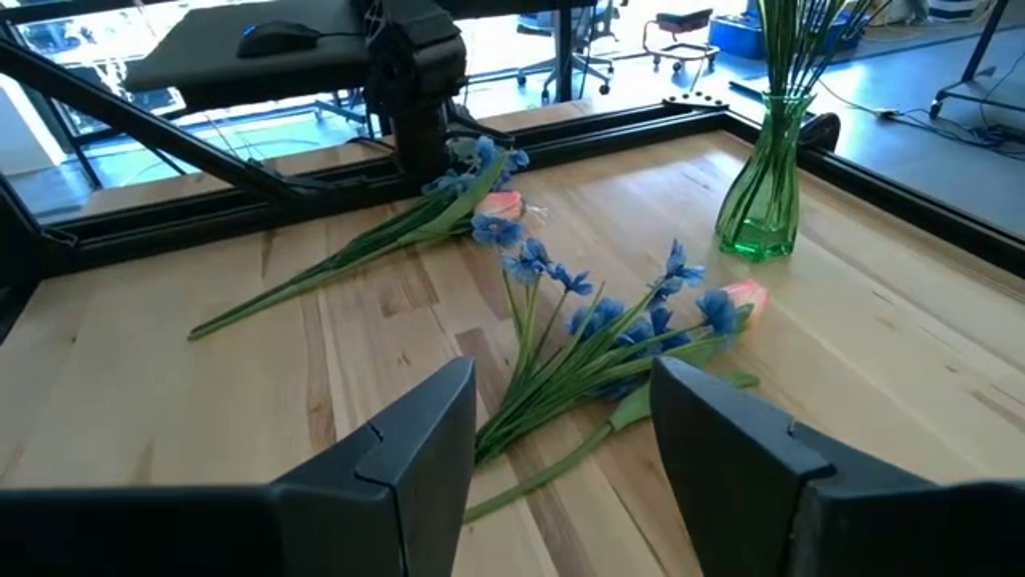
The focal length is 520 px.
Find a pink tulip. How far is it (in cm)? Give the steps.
Pixel: (503, 201)
Edge pixels: (478, 205), (522, 205)
Apparent span = 522 − 478 = 44 px
Real span ≈ 3.9 cm
Distance = focal length × real span ÷ apparent span = 520 × 3.9 ÷ 44 = 46.1 cm
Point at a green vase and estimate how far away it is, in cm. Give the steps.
Pixel: (756, 223)
Edge pixels: (752, 259), (772, 97)
Apparent span = √((772 − 752)² + (259 − 97)²) = 163 px
Real span ≈ 12.4 cm
Distance = focal length × real span ÷ apparent span = 520 × 12.4 ÷ 163 = 39.6 cm
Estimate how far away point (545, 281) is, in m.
0.411
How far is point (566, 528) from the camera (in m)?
0.253
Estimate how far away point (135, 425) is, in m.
0.316
